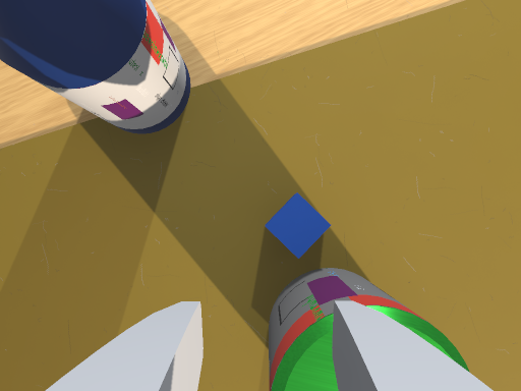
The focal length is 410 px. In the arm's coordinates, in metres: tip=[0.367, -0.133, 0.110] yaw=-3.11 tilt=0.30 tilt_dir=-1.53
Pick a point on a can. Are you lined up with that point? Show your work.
Can: at (313, 328)
Going straight down, the gripper lands at: (267, 265)
Offset right in the picture ≈ 0.017 m
Offset up in the picture ≈ -0.009 m
Picture right, in the arm's axes = (cos(yaw), sin(yaw)) = (cos(-3.11), sin(-3.11)) = (-1.000, -0.032)
Picture up, in the arm's axes = (-sin(yaw), cos(yaw)) = (0.032, -1.000)
Move = offset right * picture right + offset up * picture up = 0.017 * (-1.000, -0.032) + (-0.009) * (0.032, -1.000) = (-0.017, 0.008) m
New position = tip + move = (0.367, -0.133) + (-0.017, 0.008) = (0.350, -0.125) m
Length of the move = sqrt((-0.017)^2 + 0.008^2) = 0.019 m
Lined up (within 0.02 m)? 0.019 < 0.02, so yes
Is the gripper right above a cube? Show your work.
Cube: at (297, 225)
Going straight down, the gripper lands at: (267, 265)
Offset right in the picture ≈ 0.017 m
Offset up in the picture ≈ 0.025 m
Picture right, in the arm's axes = (cos(yaw), sin(yaw)) = (cos(-3.11), sin(-3.11)) = (-1.000, -0.032)
Picture up, in the arm's axes = (-sin(yaw), cos(yaw)) = (0.032, -1.000)
Move = offset right * picture right + offset up * picture up = 0.017 * (-1.000, -0.032) + 0.025 * (0.032, -1.000) = (-0.016, -0.026) m
New position = tip + move = (0.367, -0.133) + (-0.016, -0.026) = (0.351, -0.159) m
Length of the move = sqrt((-0.016)^2 + (-0.026)^2) = 0.031 m
Lined up (within 0.02 m)? 0.031 >= 0.02, so no
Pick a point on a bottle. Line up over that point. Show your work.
Bottle: at (99, 57)
Going straight down, the gripper lands at: (267, 265)
Offset right in the picture ≈ -0.060 m
Offset up in the picture ≈ 0.088 m
Picture right, in the arm's axes = (cos(yaw), sin(yaw)) = (cos(-3.11), sin(-3.11)) = (-1.000, -0.032)
Picture up, in the arm's axes = (-sin(yaw), cos(yaw)) = (0.032, -1.000)
Move = offset right * picture right + offset up * picture up = -0.060 * (-1.000, -0.032) + 0.088 * (0.032, -1.000) = (0.063, -0.086) m
New position = tip + move = (0.367, -0.133) + (0.063, -0.086) = (0.430, -0.219) m
Length of the move = sqrt(0.063^2 + (-0.086)^2) = 0.107 m
Lined up already (within 0.02 m)? 0.107 >= 0.02, so no
